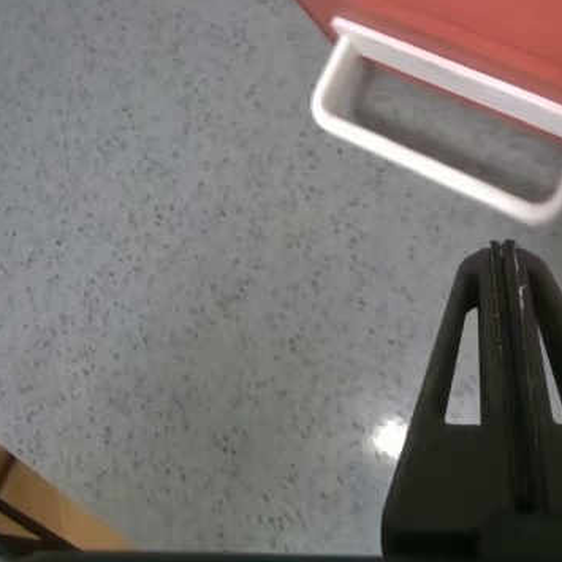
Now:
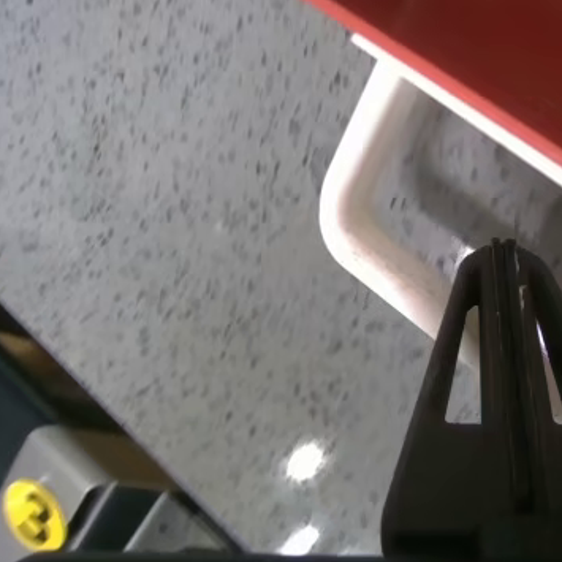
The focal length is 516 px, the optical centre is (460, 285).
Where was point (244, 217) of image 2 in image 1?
[183, 339]
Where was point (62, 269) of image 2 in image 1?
[50, 399]
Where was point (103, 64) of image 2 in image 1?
[101, 270]
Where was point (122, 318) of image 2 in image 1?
[93, 422]
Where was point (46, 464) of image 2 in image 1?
out of view
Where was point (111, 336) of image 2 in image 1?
[82, 438]
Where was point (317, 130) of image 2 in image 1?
[225, 286]
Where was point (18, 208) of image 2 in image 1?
[22, 364]
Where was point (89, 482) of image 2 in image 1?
out of view
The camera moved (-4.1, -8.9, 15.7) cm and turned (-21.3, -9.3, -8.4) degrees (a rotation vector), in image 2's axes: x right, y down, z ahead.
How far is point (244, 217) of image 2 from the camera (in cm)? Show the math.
Match in image 1: (183, 339)
Lens distortion: small
Corrected for the turn = (183, 339) rotated by (21.3, 9.3, 8.4) degrees = (283, 112)
Shift in y = 112 − 217 = -105 px
Pixels from centre = 112 − 285 = -173 px
Depth = (focal length × move down − pixels from centre × move ahead) / shift = (516 × (-8.9) − (-173) × 15.7) / (-105) = (-4592.4 − (-2716.1)) / (-105) = -1876.3 / (-105) = 17.9 cm
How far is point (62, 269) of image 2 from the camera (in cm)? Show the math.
Match in image 1: (50, 399)
Lens distortion: too large to triangulate
Depth by eye ≈ 22.4 cm
